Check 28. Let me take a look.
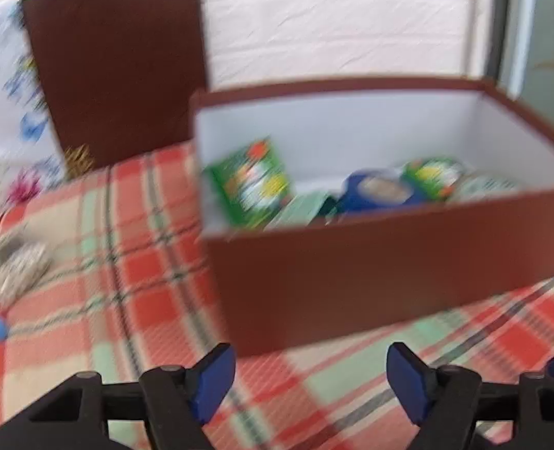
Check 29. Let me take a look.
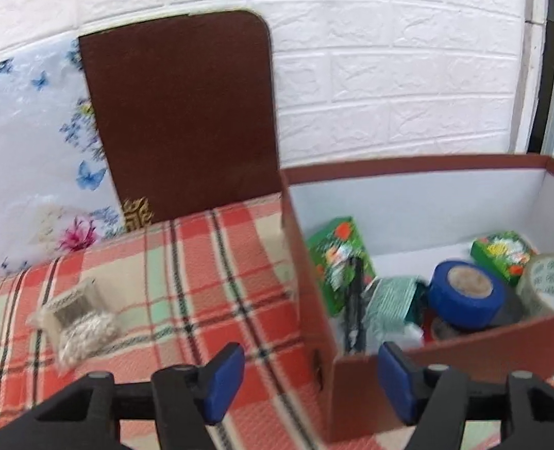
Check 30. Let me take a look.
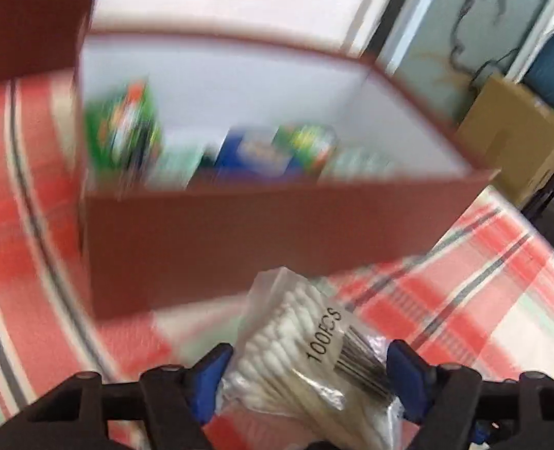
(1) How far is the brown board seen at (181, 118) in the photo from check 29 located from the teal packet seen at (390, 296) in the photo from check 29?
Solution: distance from the brown board seen at (181, 118) in the photo from check 29 to the teal packet seen at (390, 296) in the photo from check 29 is roughly 11.9 in
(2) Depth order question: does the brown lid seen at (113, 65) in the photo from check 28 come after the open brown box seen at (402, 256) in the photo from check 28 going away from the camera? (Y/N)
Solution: Y.
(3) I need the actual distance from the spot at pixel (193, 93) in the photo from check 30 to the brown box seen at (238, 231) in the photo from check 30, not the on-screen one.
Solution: The segment joining the spot at pixel (193, 93) in the photo from check 30 and the brown box seen at (238, 231) in the photo from check 30 has a length of 7.3 in.
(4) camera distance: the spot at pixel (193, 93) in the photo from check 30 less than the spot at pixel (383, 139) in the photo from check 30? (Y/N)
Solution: Y.
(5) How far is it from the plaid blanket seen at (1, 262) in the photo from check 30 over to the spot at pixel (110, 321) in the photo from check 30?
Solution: The actual distance between the plaid blanket seen at (1, 262) in the photo from check 30 and the spot at pixel (110, 321) in the photo from check 30 is close to 3.5 in.
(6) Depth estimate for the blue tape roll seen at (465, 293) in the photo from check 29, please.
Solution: Looking through the camera, the blue tape roll seen at (465, 293) in the photo from check 29 is about 9.7 in away.
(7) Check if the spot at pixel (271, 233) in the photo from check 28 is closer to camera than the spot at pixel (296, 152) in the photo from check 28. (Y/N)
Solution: Y.
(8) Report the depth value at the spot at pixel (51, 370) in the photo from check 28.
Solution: The spot at pixel (51, 370) in the photo from check 28 sits 9.0 in from the camera.
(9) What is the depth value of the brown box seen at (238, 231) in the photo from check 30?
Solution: The distance between the camera and the brown box seen at (238, 231) in the photo from check 30 comes out to 7.3 in.
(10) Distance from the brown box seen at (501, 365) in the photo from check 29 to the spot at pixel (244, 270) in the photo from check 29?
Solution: The brown box seen at (501, 365) in the photo from check 29 lies at a distance from the spot at pixel (244, 270) in the photo from check 29 of about 9.9 in.
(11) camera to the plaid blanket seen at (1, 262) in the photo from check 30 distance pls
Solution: Relative to the camera, the plaid blanket seen at (1, 262) in the photo from check 30 sits at a depth of 7.8 in.
